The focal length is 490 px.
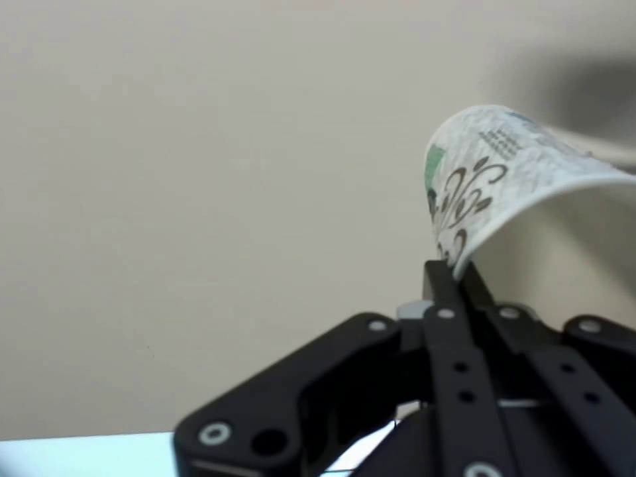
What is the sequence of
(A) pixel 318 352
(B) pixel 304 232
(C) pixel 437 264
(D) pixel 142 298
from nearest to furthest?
(A) pixel 318 352
(C) pixel 437 264
(B) pixel 304 232
(D) pixel 142 298

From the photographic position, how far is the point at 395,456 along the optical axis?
8.2cm

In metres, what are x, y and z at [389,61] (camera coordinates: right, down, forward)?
(0.057, -0.140, 0.380)

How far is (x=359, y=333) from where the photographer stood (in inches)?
4.49

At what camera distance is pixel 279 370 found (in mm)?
102

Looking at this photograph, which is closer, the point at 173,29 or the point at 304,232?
the point at 173,29

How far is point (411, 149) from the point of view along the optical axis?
1.391 feet

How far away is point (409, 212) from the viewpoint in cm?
46.3

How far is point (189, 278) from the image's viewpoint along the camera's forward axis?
51.6 centimetres

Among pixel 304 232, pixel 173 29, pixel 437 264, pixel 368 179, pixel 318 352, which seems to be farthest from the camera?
pixel 304 232

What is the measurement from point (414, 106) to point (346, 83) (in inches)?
2.37

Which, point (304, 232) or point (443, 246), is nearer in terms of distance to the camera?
point (443, 246)

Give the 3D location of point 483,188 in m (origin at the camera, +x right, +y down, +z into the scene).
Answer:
(0.054, -0.016, 0.155)

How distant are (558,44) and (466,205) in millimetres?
291

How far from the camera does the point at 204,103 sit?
40.5 cm

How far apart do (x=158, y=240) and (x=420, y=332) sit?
0.407 metres

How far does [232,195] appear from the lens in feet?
1.495

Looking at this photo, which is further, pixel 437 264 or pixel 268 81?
pixel 268 81

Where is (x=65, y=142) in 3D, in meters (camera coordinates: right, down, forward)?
(-0.214, -0.082, 0.437)

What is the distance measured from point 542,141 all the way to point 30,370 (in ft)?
2.188

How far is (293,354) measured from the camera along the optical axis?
10.8cm

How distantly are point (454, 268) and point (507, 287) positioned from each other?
0.070 meters

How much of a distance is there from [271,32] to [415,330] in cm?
30.9
